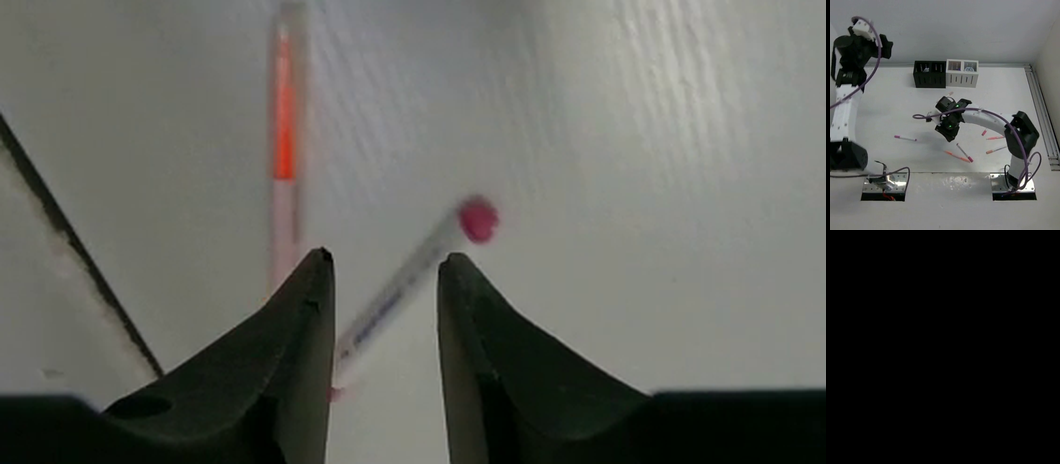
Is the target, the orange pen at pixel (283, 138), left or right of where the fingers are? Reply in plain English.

The lateral correction needed for the orange pen at pixel (283, 138) is to the left.

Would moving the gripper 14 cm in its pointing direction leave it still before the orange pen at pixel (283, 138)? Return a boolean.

false

